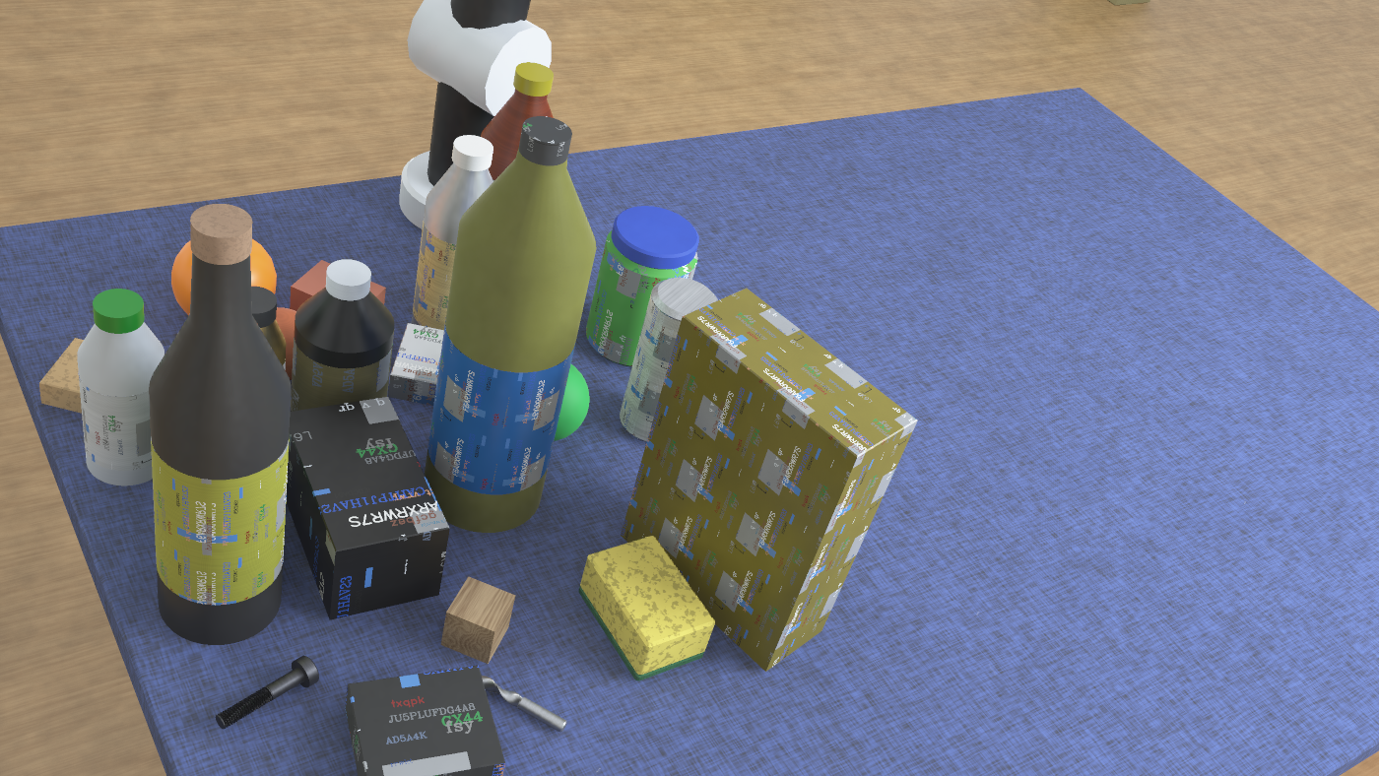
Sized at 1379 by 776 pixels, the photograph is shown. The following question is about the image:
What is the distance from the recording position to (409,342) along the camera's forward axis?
1071 millimetres

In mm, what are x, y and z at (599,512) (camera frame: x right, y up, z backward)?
(-68, -94, -1012)

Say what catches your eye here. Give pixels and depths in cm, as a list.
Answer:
- box [763,472]: 86.2 cm

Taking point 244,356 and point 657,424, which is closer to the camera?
point 244,356

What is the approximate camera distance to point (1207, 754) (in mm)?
968

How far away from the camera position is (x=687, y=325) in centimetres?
86.5

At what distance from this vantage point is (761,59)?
3.01 metres

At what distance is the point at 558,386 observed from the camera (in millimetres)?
907

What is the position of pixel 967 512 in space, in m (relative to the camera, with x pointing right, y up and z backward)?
(0.229, -0.103, -1.107)

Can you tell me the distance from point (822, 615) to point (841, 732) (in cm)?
8.3

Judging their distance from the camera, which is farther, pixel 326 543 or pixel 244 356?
pixel 326 543

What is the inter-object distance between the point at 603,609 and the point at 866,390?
0.24 meters

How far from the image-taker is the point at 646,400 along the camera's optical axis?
3.450 feet

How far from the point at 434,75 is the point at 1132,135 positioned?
97.1 cm

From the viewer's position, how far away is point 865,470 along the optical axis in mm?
825

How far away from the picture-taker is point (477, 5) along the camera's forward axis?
3.628ft

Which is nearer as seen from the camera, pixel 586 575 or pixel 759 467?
pixel 759 467

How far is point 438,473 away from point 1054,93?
44.82 inches
